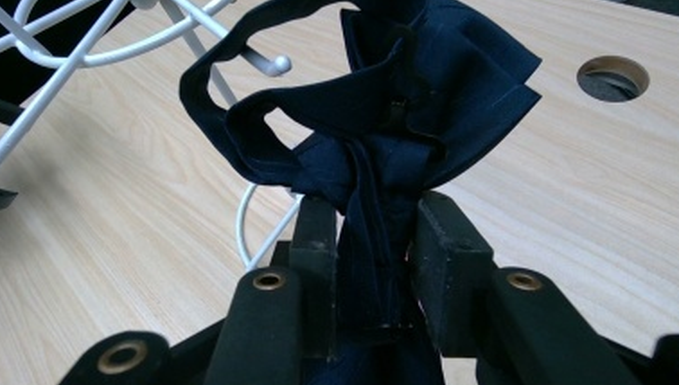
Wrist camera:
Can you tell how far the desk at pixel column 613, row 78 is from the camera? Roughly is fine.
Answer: The z-distance from the camera to the desk at pixel column 613, row 78 is 321 millimeters.
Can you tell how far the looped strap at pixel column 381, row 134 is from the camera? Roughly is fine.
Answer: The z-distance from the camera to the looped strap at pixel column 381, row 134 is 94 millimeters.
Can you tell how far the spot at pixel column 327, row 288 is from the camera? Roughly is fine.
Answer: The z-distance from the camera to the spot at pixel column 327, row 288 is 75 millimeters.
